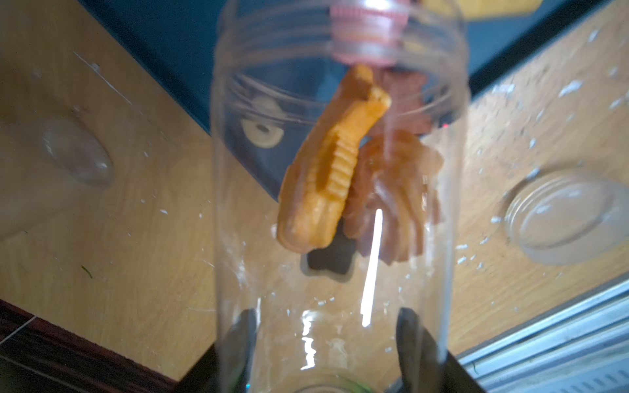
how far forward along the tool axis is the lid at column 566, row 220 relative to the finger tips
Still 3 inches.
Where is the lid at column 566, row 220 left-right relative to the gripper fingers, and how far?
7 inches to the right, roughly.
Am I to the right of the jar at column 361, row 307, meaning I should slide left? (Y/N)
N.
